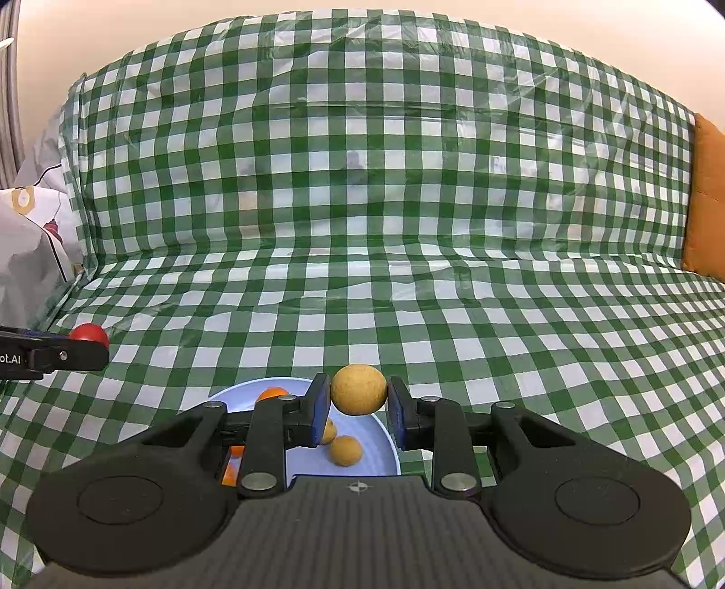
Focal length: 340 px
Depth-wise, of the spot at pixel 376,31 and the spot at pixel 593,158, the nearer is the spot at pixel 376,31.
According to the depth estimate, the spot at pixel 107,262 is 55.2cm from the camera.
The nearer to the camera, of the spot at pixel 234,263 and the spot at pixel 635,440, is the spot at pixel 635,440.
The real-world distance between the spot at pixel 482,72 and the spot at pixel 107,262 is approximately 80.5cm.
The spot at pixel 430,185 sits 54.6cm from the camera.
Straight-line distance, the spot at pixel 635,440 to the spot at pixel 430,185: 49.0cm.
